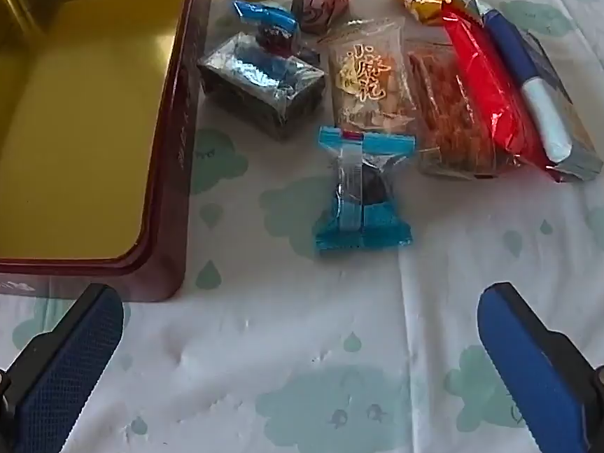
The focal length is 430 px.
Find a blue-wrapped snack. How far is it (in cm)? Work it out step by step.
Position in the image: (364, 218)
Edges: (364, 248), (366, 132)
Size in the image = sqrt((366 - 364)^2 + (248 - 132)^2) = 116 px
Real size ≈ 5.2 cm
Distance from the camera = focal length * real size / size in the image = 430 * 5.2 / 116 = 19.3 cm
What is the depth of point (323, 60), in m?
0.259
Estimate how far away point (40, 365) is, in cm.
6.8
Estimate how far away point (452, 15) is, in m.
0.231
